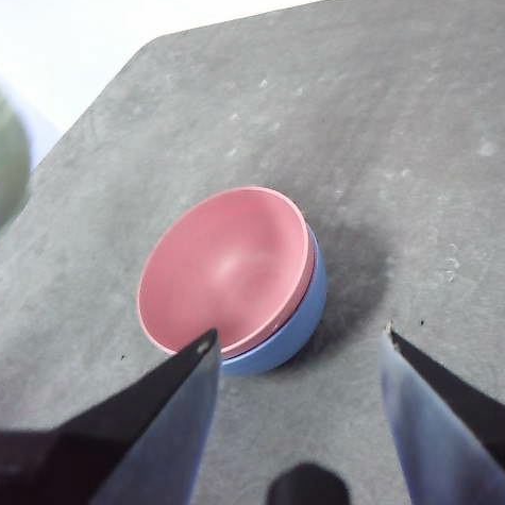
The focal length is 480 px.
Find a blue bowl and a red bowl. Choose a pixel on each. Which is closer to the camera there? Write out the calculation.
Blue bowl: pixel (279, 348), depth ≈ 34.4 cm
Red bowl: pixel (230, 270), depth ≈ 44.5 cm
Comparison: 34.4 < 44.5
Closer to the camera: blue bowl
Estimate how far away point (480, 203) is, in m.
0.408
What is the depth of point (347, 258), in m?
0.434
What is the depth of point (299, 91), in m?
0.633
